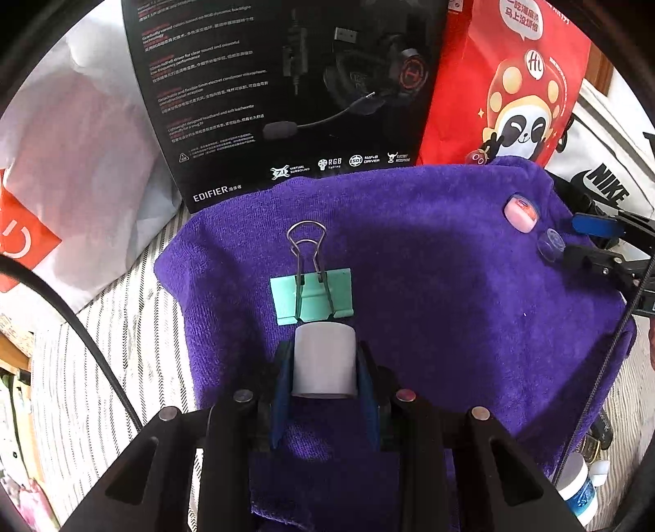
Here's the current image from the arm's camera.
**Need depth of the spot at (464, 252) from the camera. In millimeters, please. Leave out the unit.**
160

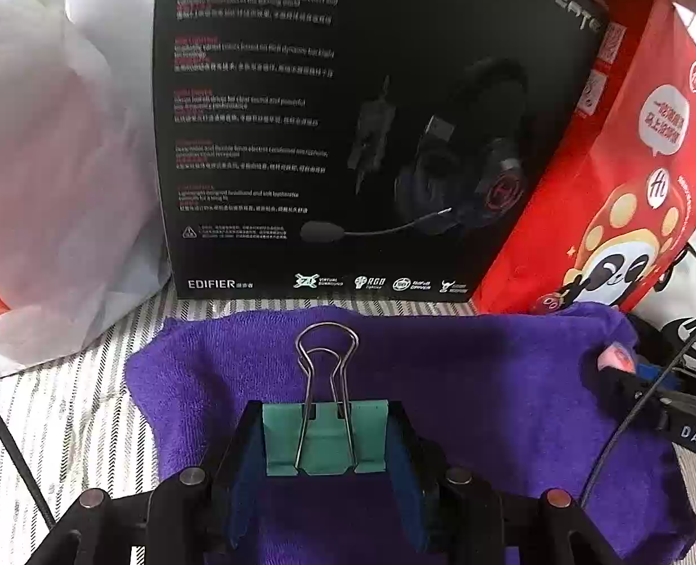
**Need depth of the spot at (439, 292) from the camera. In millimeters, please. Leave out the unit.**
239

